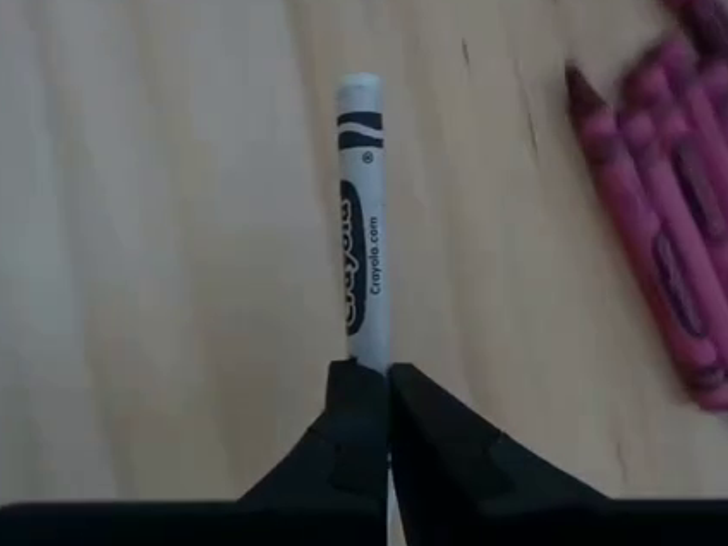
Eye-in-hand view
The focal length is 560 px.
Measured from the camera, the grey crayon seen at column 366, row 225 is 10.0 cm away.
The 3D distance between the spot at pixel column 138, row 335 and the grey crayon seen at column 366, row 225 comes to 5.7 cm.
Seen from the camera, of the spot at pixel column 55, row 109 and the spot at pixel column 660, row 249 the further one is the spot at pixel column 660, row 249.
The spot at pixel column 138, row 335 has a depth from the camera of 11.9 cm.
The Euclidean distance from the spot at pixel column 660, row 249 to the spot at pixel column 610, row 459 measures 5.3 cm.
